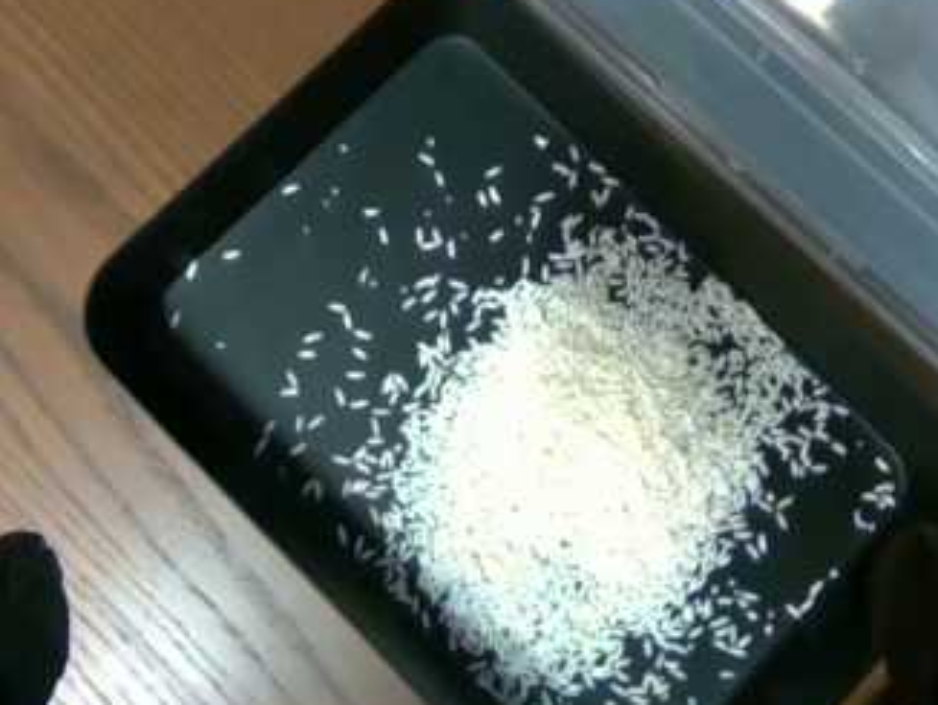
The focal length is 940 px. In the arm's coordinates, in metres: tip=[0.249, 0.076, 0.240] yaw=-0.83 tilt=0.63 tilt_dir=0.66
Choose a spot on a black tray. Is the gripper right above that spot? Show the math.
Black tray: at (179, 366)
Where the gripper would land: (418, 457)
Gap right in the image ≈ -0.087 m
Gap up in the image ≈ 0.031 m
Image right, in the arm's axes = (cos(yaw), sin(yaw)) = (cos(-0.83), sin(-0.83)) = (0.675, -0.738)
Image up, in the arm's axes = (-sin(yaw), cos(yaw)) = (0.738, 0.675)
Move = gap right · image right + gap up · image up = -0.087 · (0.675, -0.738) + 0.031 · (0.738, 0.675) = (-0.036, 0.085) m
Target = tip + move = (0.249, 0.076) + (-0.036, 0.085) = (0.213, 0.161) m
Length of the move = √((-0.036)² + 0.085²) = 0.092 m
Lined up (within 0.02 m)? 0.092 ≥ 0.02, so no
